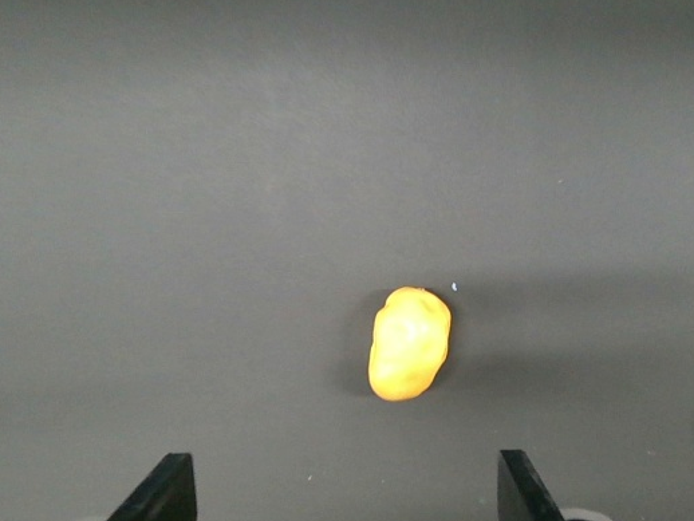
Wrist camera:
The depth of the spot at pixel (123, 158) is 44.9 cm.
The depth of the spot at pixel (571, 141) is 41.1 cm.
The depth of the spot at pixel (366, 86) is 42.2 cm.
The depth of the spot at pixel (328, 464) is 46.7 cm.
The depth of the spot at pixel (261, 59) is 42.8 cm.
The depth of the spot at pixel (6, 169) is 46.0 cm.
